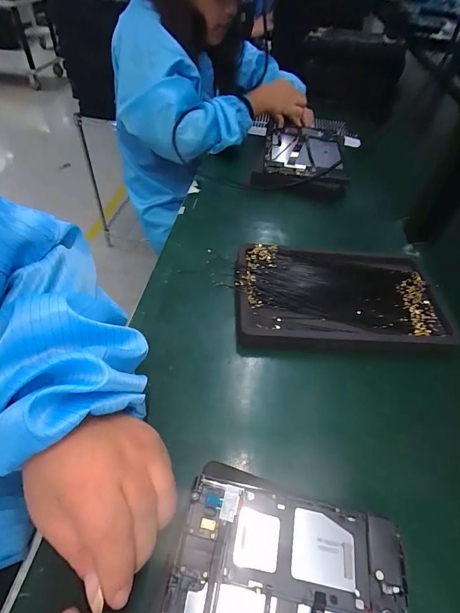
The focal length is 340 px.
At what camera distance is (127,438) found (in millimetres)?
207

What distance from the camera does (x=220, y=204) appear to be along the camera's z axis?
22.25 inches

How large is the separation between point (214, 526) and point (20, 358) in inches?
6.79

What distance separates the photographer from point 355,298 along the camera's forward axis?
16.21 inches

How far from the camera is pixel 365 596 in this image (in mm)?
211

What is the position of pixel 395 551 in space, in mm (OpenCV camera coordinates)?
(113, 168, 228)

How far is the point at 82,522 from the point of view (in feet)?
0.565

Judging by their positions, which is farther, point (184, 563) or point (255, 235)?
point (255, 235)

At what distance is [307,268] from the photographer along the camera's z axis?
441 mm

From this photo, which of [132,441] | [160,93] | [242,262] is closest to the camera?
[132,441]

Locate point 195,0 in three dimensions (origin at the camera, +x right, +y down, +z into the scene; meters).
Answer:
(-0.074, -0.664, 0.764)

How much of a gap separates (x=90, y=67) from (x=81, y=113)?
0.194 meters

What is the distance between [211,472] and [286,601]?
0.300 ft

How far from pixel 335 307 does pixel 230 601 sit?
0.295 m

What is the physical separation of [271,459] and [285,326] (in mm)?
142

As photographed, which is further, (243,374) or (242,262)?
(242,262)

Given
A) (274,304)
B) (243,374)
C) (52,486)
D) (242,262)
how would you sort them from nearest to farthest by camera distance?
(52,486), (243,374), (274,304), (242,262)

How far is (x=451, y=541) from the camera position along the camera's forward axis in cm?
26.1

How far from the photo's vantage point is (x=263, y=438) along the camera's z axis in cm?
30.6

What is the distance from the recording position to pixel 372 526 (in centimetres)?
23.6

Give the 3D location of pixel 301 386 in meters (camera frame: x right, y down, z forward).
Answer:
(0.072, 0.081, 0.341)

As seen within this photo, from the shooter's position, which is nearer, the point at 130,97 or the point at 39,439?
the point at 39,439

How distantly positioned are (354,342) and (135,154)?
2.361ft
